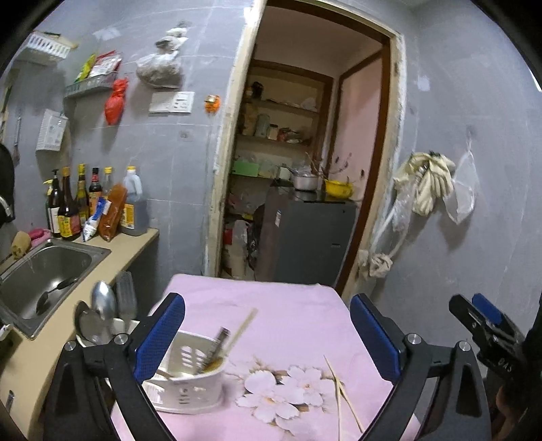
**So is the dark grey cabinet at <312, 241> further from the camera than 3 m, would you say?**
no

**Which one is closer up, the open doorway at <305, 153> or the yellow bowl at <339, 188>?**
the yellow bowl

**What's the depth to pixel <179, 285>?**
0.48 m

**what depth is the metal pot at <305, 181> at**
1.45 m

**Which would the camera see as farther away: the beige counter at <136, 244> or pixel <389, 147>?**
pixel <389, 147>

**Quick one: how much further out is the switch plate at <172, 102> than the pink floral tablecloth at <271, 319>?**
0.16 m

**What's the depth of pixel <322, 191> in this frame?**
1.44 m

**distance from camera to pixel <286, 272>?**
1.35 m

